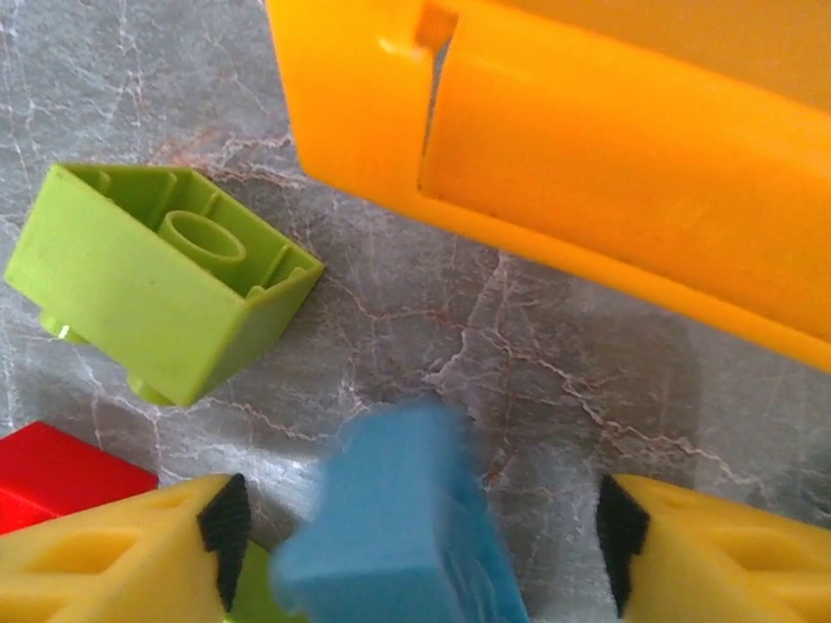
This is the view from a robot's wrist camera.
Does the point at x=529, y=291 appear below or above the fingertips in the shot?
The point at x=529, y=291 appears above the fingertips in the shot.

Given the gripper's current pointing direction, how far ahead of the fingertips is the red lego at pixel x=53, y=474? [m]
Looks like 0.009 m.

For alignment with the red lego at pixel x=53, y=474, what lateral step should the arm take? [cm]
Just about 7.5 cm left.

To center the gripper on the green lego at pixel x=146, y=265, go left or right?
From what I can see, left.

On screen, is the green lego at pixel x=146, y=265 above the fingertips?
Yes.

